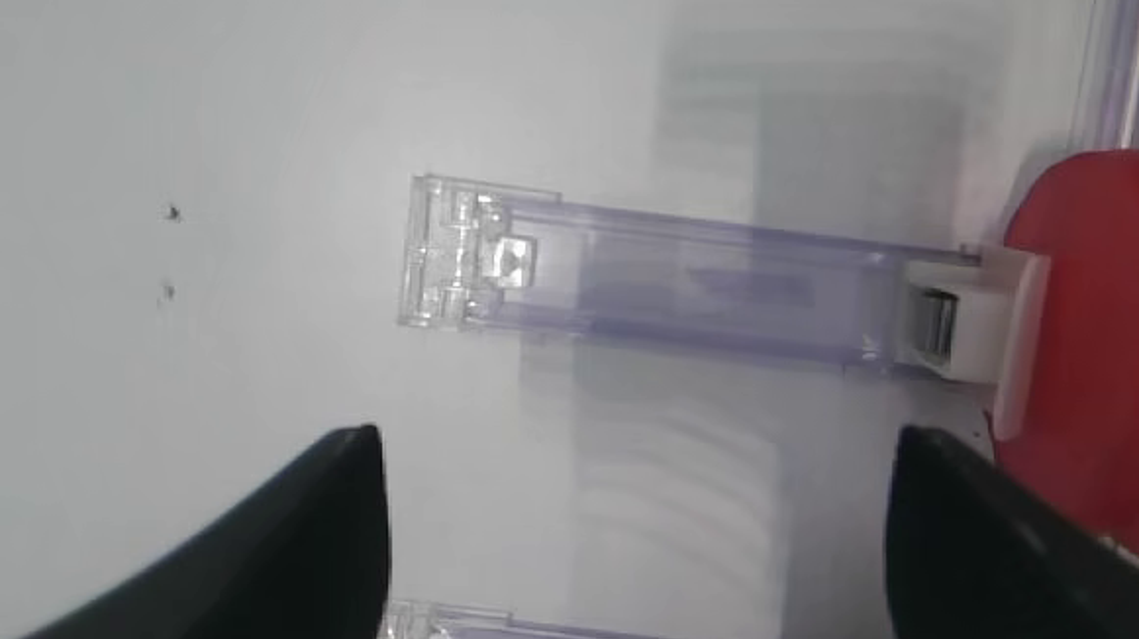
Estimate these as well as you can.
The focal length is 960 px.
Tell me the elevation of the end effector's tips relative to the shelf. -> 12.9 centimeters
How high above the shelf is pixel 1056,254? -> 4.7 centimeters
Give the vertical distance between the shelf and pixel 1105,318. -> 6.9 centimeters
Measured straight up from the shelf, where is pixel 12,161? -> 0.0 centimeters
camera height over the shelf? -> 24.7 centimeters
